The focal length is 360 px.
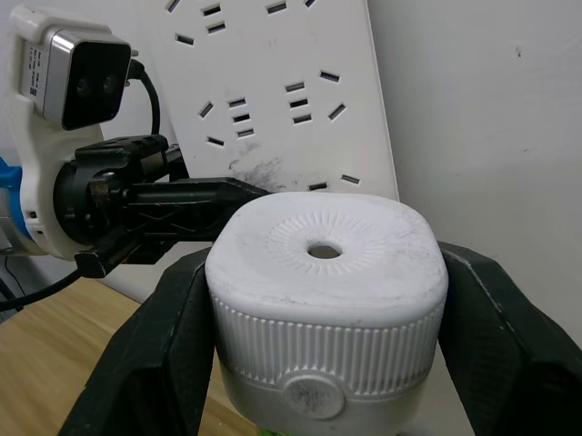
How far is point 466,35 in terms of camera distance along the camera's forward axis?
5.94 inches

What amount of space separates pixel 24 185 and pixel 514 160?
0.228 m

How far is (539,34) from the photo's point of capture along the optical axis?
0.138m

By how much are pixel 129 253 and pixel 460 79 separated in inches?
6.72

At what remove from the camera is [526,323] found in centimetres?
6.2

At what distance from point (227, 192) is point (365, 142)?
60 mm

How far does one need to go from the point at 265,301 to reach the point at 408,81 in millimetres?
145

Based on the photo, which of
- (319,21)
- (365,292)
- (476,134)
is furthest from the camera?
(476,134)

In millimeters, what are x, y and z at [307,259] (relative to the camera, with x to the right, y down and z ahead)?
(4, 9, 83)

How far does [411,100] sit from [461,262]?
120 millimetres

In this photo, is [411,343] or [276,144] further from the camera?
[276,144]

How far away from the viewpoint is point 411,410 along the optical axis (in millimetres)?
79

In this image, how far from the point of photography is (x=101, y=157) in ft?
0.526

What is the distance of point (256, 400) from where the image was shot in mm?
78

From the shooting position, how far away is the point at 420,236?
0.291ft

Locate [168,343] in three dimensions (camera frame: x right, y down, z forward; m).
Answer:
(-0.021, 0.021, 0.060)

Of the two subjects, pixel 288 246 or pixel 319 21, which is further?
pixel 319 21

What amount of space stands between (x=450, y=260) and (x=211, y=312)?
5.8cm

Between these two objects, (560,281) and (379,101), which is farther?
(560,281)

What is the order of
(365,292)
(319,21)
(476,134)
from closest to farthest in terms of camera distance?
1. (365,292)
2. (319,21)
3. (476,134)

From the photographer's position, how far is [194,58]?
0.469 ft

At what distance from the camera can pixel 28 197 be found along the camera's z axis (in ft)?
0.529

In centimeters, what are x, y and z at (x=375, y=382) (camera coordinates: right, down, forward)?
(1.7, 3.3, 7.1)
